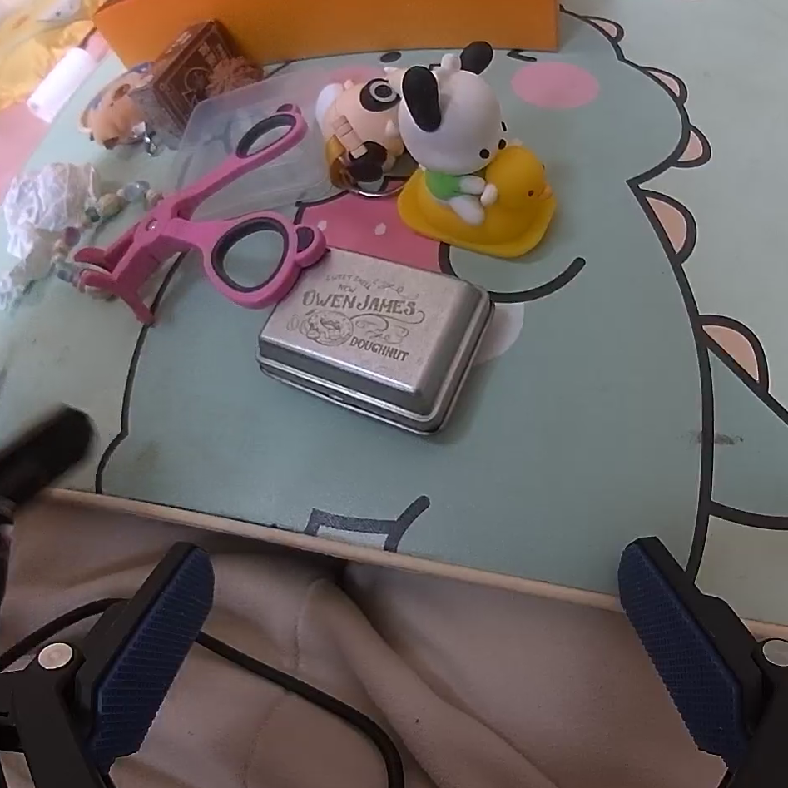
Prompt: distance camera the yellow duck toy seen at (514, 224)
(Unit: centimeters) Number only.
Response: 13.7

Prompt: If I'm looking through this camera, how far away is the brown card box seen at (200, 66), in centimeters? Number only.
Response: 18.6

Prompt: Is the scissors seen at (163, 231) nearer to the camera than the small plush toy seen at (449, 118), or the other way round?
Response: small plush toy

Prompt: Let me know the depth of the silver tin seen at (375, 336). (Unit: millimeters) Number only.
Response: 122

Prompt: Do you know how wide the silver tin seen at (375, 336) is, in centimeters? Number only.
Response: 5.1

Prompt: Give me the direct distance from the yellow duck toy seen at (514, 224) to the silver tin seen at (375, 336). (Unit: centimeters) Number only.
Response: 5.4

